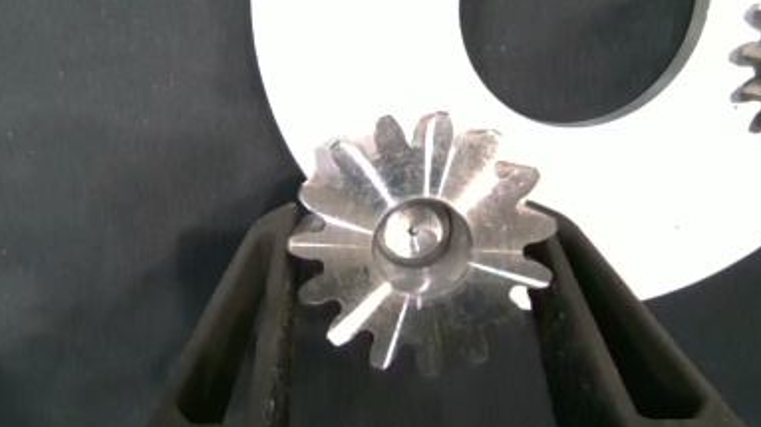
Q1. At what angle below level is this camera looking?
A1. Approximately 76 deg

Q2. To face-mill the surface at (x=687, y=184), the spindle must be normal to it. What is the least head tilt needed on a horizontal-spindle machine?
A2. Approximately 85 deg

